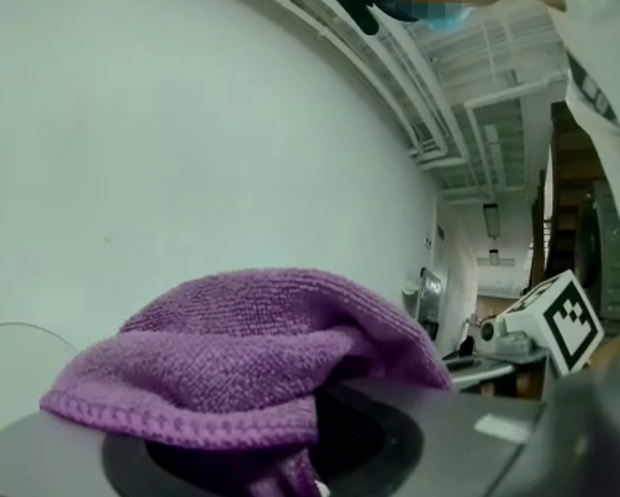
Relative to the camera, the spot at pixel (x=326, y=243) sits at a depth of 122 cm.
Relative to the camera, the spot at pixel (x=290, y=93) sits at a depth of 105 cm.
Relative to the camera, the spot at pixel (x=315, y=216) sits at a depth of 115 cm.
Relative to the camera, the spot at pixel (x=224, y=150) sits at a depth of 79 cm.
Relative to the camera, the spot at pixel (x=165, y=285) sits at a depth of 63 cm.
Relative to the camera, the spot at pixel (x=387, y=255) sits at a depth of 173 cm.
